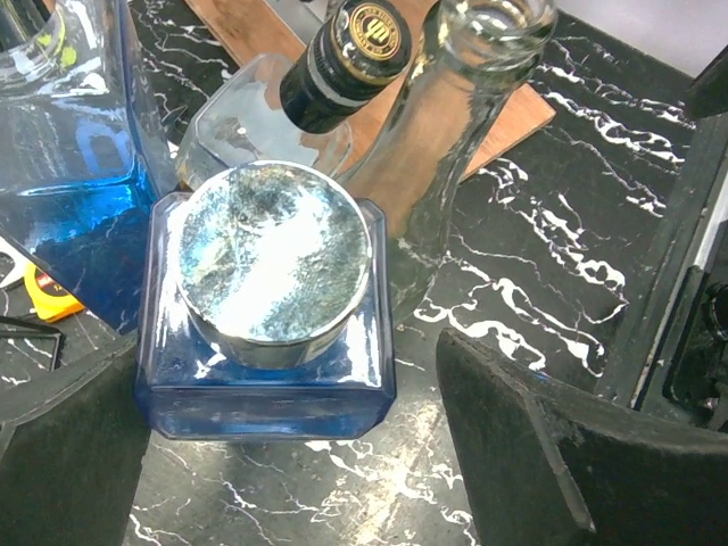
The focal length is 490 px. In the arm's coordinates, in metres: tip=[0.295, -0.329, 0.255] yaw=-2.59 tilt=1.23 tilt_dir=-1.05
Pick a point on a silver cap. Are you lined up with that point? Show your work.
Silver cap: at (274, 253)
Going straight down, the gripper lands at: (299, 336)
Error right in the image: about -0.010 m
Error up in the image: about -0.003 m
Image right, in the arm's axes = (cos(yaw), sin(yaw)) = (cos(-2.59), sin(-2.59)) = (-0.852, -0.524)
Image up, in the arm's axes = (-sin(yaw), cos(yaw)) = (0.524, -0.852)
Move = error right * image right + error up * image up = -0.010 * (-0.852, -0.524) + (-0.003) * (0.524, -0.852) = (0.007, 0.008) m
Target = tip + move = (0.295, -0.329) + (0.007, 0.008) = (0.302, -0.321) m
Distance to move = sqrt(0.007^2 + 0.008^2) = 0.011 m
Lined up (within 0.02 m)? 0.011 < 0.02, so yes
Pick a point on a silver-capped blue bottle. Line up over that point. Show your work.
Silver-capped blue bottle: at (267, 330)
Going straight down, the gripper lands at: (299, 336)
Error right in the image: about -0.011 m
Error up in the image: about -0.016 m
Image right, in the arm's axes = (cos(yaw), sin(yaw)) = (cos(-2.59), sin(-2.59)) = (-0.852, -0.524)
Image up, in the arm's axes = (-sin(yaw), cos(yaw)) = (0.524, -0.852)
Move = error right * image right + error up * image up = -0.011 * (-0.852, -0.524) + (-0.016) * (0.524, -0.852) = (0.001, 0.019) m
Target = tip + move = (0.295, -0.329) + (0.001, 0.019) = (0.296, -0.310) m
Distance to move = sqrt(0.001^2 + 0.019^2) = 0.019 m
Lined up to begin with (within 0.02 m)? 0.019 < 0.02, so yes
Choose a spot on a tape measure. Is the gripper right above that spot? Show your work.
Tape measure: at (56, 304)
Going straight down, the gripper lands at: (299, 336)
Error right in the image: about -0.162 m
Error up in the image: about 0.072 m
Image right, in the arm's axes = (cos(yaw), sin(yaw)) = (cos(-2.59), sin(-2.59)) = (-0.852, -0.524)
Image up, in the arm's axes = (-sin(yaw), cos(yaw)) = (0.524, -0.852)
Move = error right * image right + error up * image up = -0.162 * (-0.852, -0.524) + 0.072 * (0.524, -0.852) = (0.176, 0.024) m
Target = tip + move = (0.295, -0.329) + (0.176, 0.024) = (0.471, -0.305) m
Distance to move = sqrt(0.176^2 + 0.024^2) = 0.178 m
Lined up (within 0.02 m)? 0.178 >= 0.02, so no
